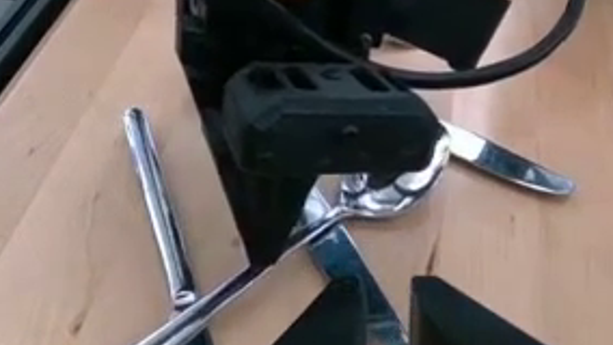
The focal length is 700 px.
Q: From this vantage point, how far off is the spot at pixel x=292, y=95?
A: 18.6 cm
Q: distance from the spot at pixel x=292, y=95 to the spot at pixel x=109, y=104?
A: 21.0 cm
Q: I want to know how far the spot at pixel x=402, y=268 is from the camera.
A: 31.3 cm
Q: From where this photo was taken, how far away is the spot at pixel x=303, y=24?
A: 22.7 cm
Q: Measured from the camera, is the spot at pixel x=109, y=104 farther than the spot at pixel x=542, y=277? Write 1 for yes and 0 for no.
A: 1
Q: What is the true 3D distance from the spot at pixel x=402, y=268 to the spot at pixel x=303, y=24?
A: 13.2 cm
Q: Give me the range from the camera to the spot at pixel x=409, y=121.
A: 18.7 cm
